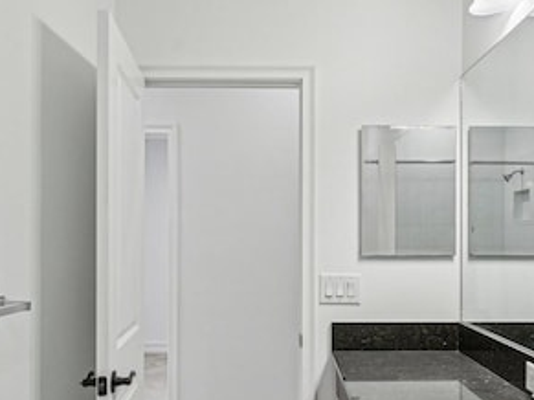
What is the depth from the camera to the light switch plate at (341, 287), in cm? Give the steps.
Edges: (318, 288), (360, 288)
Actual span across the line of sight ~ 17.3 cm
Apparent span = 360 - 318 = 42 px
Focal length ~ 590 px
Distance = focal length * actual span / apparent span = 590 * 17.3 / 42 = 243.0 cm
